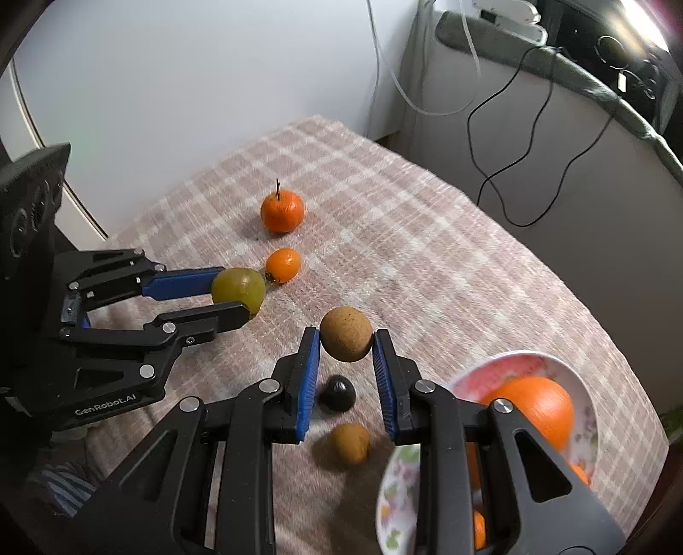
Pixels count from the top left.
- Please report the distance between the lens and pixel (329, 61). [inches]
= 12.2
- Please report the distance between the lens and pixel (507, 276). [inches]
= 8.0
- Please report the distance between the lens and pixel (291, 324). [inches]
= 7.2
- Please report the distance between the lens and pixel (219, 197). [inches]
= 9.9
